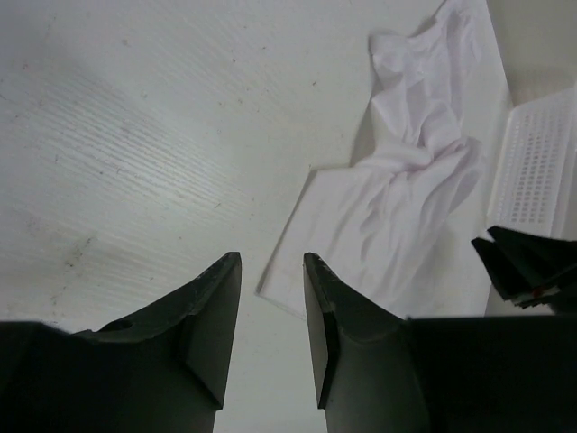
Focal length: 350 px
farther from camera: the spot at column 315, row 242 or the spot at column 160, row 147?
The spot at column 315, row 242.
Tell me: the spot at column 345, row 36 or the clothes seen at column 406, row 198, which is nearer the camera?
The spot at column 345, row 36.
The spot at column 370, row 203 nearer to the lens than the spot at column 156, row 256?
No.
Is the spot at column 154, row 171 at less than 10 centimetres from the camera?
No.
Estimate the camera's range to the spot at column 138, row 218. In centimeters, please.
18.5 centimetres.
what is distance between the spot at column 345, row 36 and the clothes seen at column 406, row 198
In centimeters, please.
19.7 centimetres.
